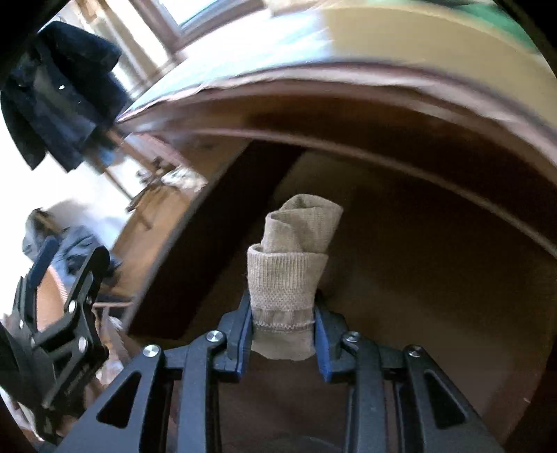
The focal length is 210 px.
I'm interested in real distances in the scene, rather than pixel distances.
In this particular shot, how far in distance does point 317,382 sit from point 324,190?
18.4 cm

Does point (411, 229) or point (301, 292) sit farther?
point (411, 229)

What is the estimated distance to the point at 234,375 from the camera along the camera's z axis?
63mm

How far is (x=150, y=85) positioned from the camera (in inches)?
33.09

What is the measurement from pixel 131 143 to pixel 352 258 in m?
1.534

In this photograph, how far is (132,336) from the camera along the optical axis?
133 millimetres

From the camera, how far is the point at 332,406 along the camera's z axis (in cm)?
13.0

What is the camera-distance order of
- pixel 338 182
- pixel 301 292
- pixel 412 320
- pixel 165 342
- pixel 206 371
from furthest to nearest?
1. pixel 338 182
2. pixel 165 342
3. pixel 412 320
4. pixel 301 292
5. pixel 206 371

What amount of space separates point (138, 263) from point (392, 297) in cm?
143.6

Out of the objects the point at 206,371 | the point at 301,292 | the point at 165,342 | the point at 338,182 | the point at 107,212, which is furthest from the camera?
the point at 107,212

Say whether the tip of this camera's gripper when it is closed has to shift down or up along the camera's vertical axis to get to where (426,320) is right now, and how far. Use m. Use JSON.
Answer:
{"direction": "down", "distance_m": 0.030}

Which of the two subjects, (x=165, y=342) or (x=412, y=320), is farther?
(x=165, y=342)

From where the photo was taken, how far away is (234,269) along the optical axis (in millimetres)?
209

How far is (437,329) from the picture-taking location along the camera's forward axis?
13.1 cm

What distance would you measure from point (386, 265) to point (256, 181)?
0.458ft

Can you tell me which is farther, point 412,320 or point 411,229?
point 411,229

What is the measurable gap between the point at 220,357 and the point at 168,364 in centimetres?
2.1

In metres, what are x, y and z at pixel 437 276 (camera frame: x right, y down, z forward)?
(0.136, 0.031, 0.147)

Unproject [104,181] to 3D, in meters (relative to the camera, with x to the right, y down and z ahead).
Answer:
(-1.216, -0.409, 1.066)

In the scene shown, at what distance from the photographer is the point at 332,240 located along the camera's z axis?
0.632ft

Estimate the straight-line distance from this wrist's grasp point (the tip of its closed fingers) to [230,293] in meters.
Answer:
0.090

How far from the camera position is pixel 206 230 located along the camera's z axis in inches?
6.65

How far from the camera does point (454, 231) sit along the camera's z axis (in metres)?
0.154

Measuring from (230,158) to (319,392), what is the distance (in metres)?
0.207

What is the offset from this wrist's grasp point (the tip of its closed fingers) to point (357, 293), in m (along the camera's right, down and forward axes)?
(0.062, 0.008, 0.037)

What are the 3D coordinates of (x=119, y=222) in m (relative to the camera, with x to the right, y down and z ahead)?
(-1.239, -0.134, 1.302)

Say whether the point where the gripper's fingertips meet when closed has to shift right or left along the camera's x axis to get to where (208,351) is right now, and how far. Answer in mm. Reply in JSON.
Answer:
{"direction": "left", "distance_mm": 27}
